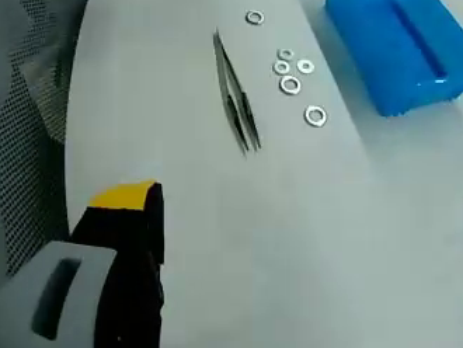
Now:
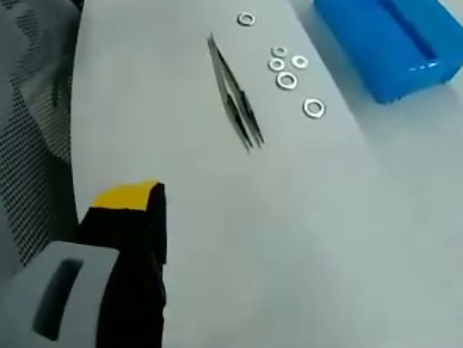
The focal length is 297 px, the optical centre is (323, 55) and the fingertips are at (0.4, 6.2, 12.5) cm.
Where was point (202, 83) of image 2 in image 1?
[204, 81]
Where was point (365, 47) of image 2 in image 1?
[374, 56]
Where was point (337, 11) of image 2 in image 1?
[348, 17]
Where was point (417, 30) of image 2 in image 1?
[428, 43]
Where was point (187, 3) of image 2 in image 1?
out of view
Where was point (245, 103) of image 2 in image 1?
[245, 105]
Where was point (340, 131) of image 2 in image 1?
[341, 141]
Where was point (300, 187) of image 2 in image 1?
[295, 196]
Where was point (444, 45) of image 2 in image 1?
[453, 61]
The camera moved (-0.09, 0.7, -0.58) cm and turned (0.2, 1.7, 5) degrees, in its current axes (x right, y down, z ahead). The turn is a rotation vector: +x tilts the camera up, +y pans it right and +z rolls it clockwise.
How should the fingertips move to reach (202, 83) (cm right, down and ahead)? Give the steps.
In image 1: (204, 81)
Lens distortion: small
Without the rotation = (204, 81) rotated by (-0.2, -1.7, -5) degrees = (196, 93)
Shift in y = 93 - 83 = 10 px
Pixels from centre = 93 - 55 = 38 px
Depth = (focal length * move down - pixels from centre * move ahead) / shift = (297 * 0.7 - 38 * (-0.58)) / 10 = (207.9 - (-22.04)) / 10 = 229.94 / 10 = 23.0 cm
Right of the camera ≈ -9.9 cm
Down from the camera ≈ 2.3 cm
Offset = (right, down, depth) - fingertips = (-9.9, 2.3, 23.0) - (0.4, 6.2, 12.5) = (-10.3, -3.9, 10.5) cm
Would closing now pinch that exact spot? no
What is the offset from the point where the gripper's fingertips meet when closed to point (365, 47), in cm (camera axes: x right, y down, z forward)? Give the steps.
In image 1: (374, 56)
Lens distortion: small
Without the rotation = (374, 56) rotated by (-0.2, -1.7, -5) degrees = (365, 53)
Shift in y = 53 - 47 = 6 px, too small to triangulate
Depth by eye ≈ 26.6 cm
Right of the camera = (x - centre x) * depth / focal length = (365 - 323) * 26.6 / 297 = 3.8 cm
Down from the camera = (y - centre y) * depth / focal length = (47 - 55) * 26.6 / 297 = -0.7 cm
Offset = (right, down, depth) - fingertips = (3.8, -0.7, 26.6) - (0.4, 6.2, 12.5) = (3.4, -6.9, 14.1) cm
Would closing now pinch that exact spot? no
